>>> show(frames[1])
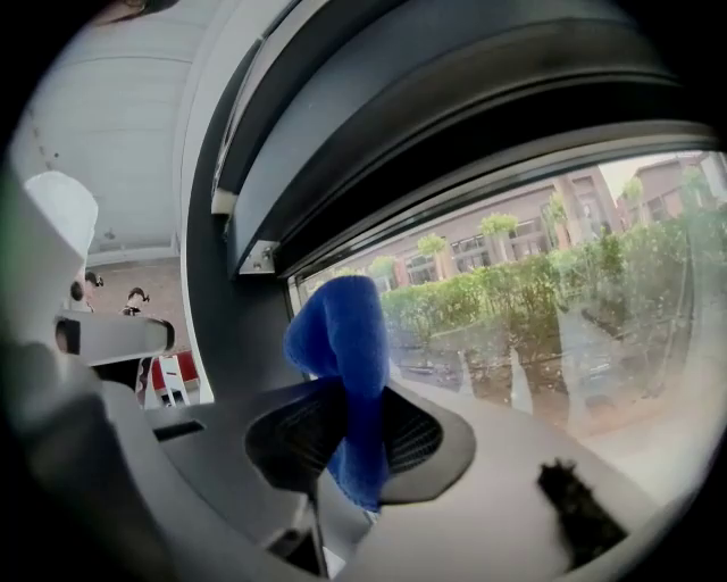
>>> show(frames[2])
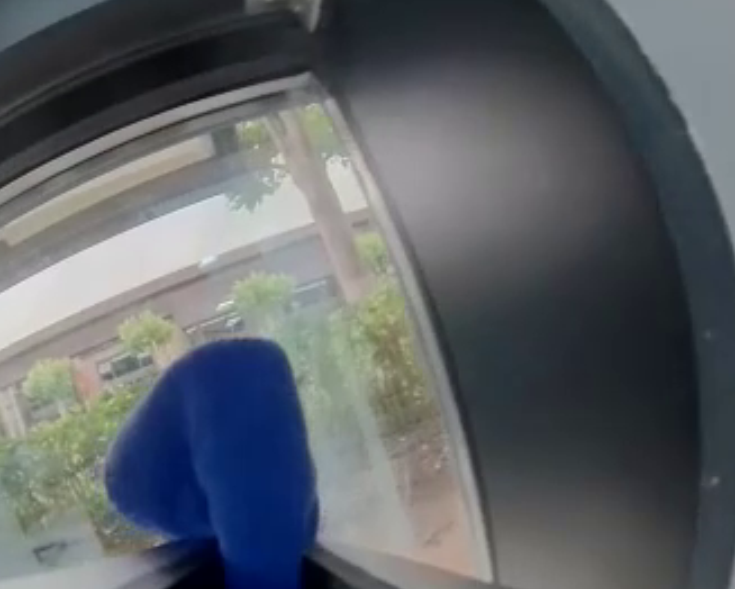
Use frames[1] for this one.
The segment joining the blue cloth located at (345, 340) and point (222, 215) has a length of 20.9 cm.
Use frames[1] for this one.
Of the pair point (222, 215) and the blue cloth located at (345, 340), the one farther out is point (222, 215).
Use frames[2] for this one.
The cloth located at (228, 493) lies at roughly 7.2 cm from the camera.
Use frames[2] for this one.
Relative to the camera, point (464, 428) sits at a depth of 17.3 cm.
